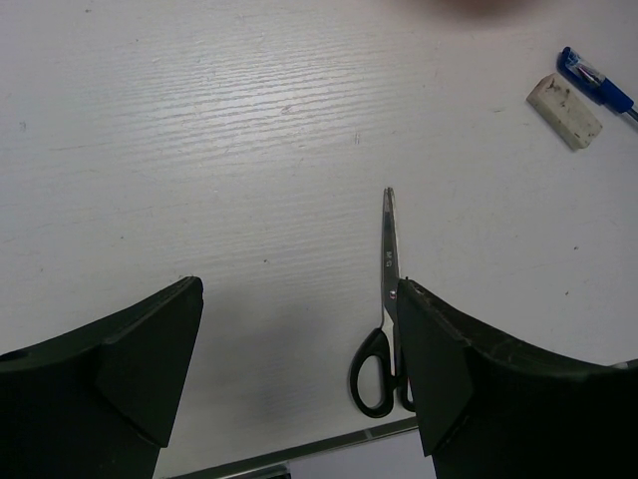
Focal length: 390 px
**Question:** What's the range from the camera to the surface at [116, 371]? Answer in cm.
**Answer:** Approx. 9 cm.

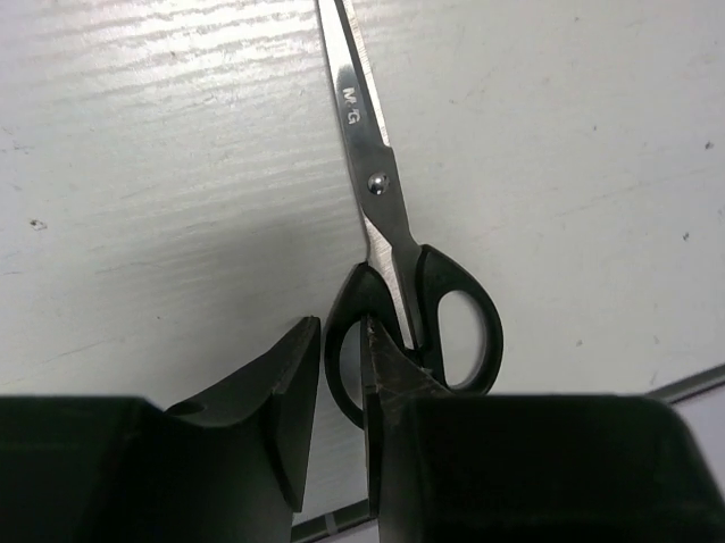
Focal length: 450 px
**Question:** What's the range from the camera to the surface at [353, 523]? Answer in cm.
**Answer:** Approx. 17 cm.

